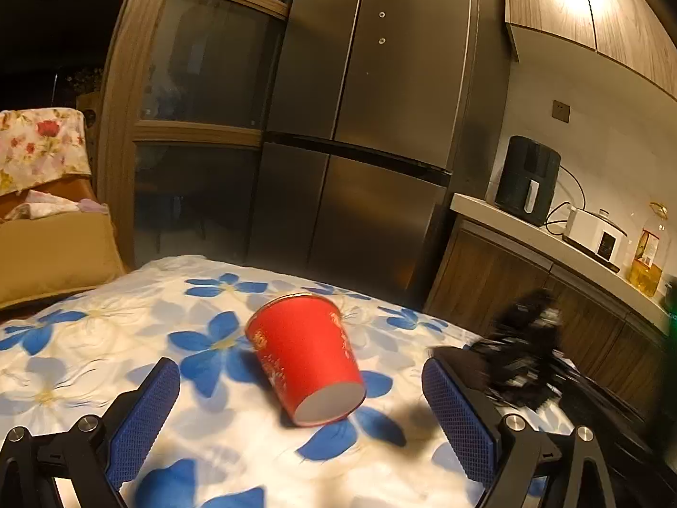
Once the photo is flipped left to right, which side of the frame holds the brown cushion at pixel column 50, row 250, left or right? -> right
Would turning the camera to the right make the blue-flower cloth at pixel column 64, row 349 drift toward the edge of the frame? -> yes
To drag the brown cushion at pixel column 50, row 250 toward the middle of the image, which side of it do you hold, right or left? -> right
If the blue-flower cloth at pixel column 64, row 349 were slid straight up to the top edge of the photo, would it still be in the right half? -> no
